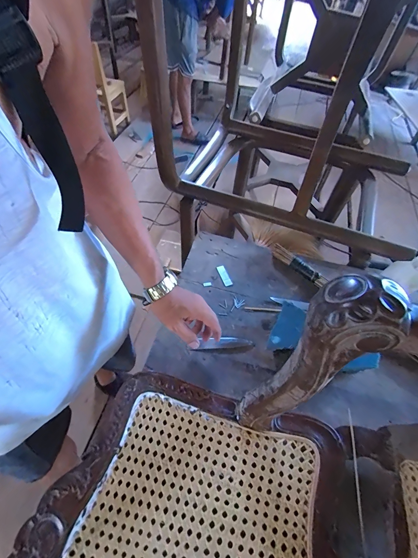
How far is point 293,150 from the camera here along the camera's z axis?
3.411 feet

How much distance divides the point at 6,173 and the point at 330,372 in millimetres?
320

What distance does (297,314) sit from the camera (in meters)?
0.569

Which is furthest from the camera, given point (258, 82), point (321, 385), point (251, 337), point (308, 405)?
point (258, 82)

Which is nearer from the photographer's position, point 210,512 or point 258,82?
point 210,512

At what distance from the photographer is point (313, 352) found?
0.790ft

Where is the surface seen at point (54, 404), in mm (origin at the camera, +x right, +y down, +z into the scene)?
(-263, 214, 455)

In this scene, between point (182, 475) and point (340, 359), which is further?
point (182, 475)

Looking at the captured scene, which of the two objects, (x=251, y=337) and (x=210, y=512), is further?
(x=251, y=337)

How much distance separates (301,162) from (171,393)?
1395mm

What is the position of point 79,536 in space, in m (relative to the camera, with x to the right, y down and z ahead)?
(-0.176, 0.350, 0.359)

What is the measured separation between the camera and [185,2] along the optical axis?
61.76 inches

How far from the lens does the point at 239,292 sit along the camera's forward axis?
0.640 metres

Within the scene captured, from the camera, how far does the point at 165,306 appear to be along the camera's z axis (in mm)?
456

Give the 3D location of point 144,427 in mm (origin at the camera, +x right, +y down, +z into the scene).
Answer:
(-106, 243, 437)

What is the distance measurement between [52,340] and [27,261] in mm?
147

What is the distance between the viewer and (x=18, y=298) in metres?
0.273

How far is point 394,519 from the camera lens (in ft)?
1.246

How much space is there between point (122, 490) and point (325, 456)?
1.024 ft

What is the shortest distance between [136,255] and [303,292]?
401mm

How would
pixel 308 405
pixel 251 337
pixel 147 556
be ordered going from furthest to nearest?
pixel 251 337 > pixel 308 405 > pixel 147 556

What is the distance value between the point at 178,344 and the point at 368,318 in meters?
0.414

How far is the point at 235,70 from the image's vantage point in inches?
38.15
